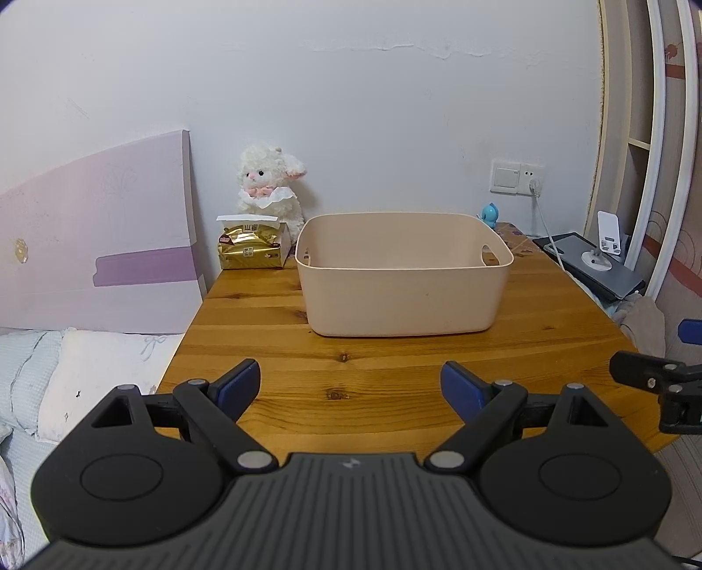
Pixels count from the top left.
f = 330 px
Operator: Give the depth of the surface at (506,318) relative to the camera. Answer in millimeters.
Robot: about 481 mm
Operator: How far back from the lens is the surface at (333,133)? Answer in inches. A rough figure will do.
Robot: about 29 in
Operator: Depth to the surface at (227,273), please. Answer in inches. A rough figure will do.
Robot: about 25 in
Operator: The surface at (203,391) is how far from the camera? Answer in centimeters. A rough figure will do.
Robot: about 10 cm
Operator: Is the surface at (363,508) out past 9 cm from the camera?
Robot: no
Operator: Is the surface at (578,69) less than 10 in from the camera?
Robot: no
